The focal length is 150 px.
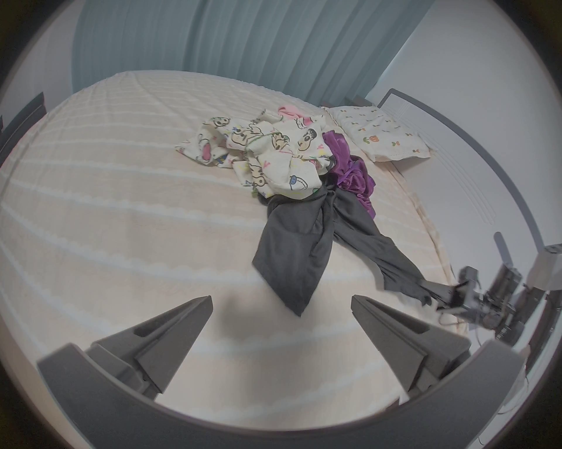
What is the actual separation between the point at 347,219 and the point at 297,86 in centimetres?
142.3

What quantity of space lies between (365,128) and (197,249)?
933mm

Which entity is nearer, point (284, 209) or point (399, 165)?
point (284, 209)

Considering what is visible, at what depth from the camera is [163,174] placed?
205 millimetres

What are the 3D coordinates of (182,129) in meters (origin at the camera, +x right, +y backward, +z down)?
(-0.228, -0.280, -0.222)

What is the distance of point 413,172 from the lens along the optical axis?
2.073ft

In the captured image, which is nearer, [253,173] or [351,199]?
[253,173]

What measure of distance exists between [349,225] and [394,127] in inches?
32.82

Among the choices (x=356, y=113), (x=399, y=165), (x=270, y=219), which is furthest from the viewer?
(x=356, y=113)

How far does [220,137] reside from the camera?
0.228m

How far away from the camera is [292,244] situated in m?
0.193

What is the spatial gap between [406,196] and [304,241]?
0.736 metres

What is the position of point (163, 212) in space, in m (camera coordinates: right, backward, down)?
(-0.159, -0.176, -0.016)

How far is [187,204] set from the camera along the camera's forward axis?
0.643 ft

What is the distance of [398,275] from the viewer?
225 mm

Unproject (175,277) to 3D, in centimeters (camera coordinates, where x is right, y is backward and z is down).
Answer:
(-11.8, -14.5, 5.9)

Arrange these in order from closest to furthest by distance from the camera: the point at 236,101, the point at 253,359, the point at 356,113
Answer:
the point at 253,359, the point at 236,101, the point at 356,113

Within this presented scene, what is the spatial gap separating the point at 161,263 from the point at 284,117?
13.57 inches

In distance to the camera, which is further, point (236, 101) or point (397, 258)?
point (236, 101)

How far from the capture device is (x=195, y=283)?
0.151 m

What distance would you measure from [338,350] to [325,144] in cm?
31.6

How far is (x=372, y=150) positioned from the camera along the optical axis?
0.586 metres

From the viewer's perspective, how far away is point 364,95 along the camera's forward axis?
3.441 feet
